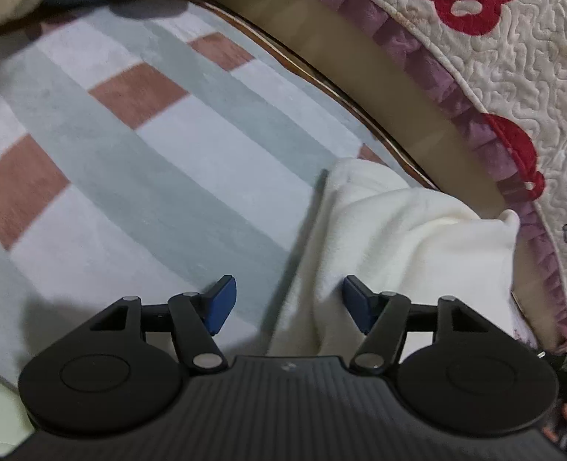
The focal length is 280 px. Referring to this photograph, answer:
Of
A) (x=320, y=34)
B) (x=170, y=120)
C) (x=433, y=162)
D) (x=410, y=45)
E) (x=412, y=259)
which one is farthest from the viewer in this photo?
(x=433, y=162)

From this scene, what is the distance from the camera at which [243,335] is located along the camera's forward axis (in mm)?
164

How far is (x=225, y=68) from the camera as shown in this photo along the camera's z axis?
0.841ft

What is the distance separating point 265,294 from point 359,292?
0.078m

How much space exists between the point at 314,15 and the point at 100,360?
0.417 m

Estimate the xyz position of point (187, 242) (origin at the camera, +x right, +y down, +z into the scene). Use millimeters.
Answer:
(-61, 8, 170)

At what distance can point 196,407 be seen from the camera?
48 millimetres

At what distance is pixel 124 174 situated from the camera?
0.164 metres

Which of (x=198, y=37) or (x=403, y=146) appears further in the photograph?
(x=403, y=146)

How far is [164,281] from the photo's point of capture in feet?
0.504

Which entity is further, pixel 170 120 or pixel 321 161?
pixel 321 161

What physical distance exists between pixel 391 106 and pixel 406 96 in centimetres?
2.9

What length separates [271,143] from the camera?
0.243 m

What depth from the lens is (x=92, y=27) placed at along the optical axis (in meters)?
0.186

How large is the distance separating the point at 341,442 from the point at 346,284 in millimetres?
104

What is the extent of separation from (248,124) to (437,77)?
228 millimetres

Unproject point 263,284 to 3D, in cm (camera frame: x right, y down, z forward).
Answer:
(-1.4, 3.7, 18.5)

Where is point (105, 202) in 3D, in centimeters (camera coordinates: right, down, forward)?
(-11.5, -1.7, 15.0)

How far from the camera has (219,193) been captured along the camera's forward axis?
0.643 ft

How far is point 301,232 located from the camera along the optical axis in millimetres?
219

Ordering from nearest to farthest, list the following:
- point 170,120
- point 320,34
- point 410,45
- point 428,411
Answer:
point 428,411
point 170,120
point 410,45
point 320,34

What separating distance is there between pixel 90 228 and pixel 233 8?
395 mm

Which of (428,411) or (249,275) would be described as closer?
(428,411)
